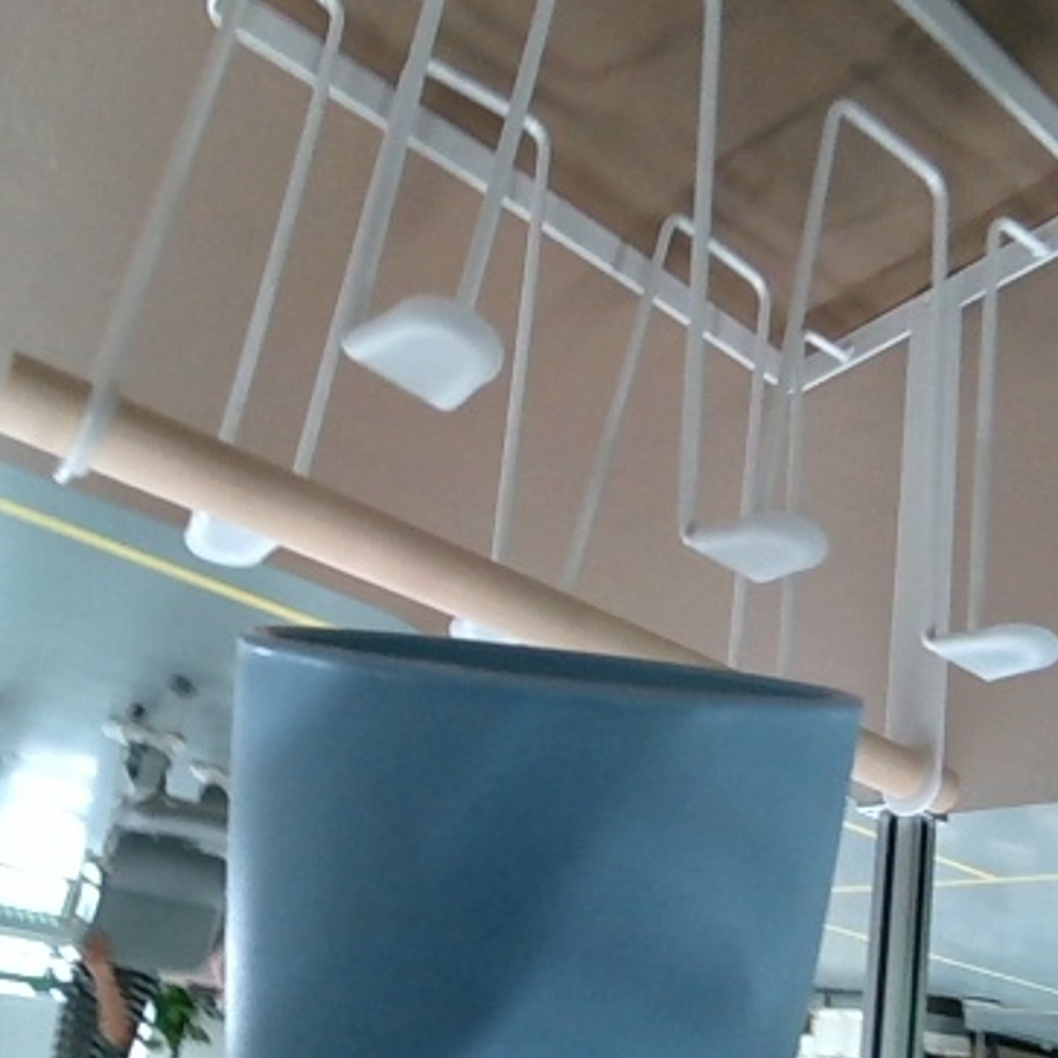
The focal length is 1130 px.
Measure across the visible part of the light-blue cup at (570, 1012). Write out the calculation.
True size ≈ 6.2 cm
Edges: (230, 998), (803, 1022)
Size in pixels = sqrt((803 - 230)^2 + (1022 - 998)^2) = 574 px
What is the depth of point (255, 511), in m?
0.210
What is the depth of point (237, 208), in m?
0.385
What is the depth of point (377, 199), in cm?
22.5
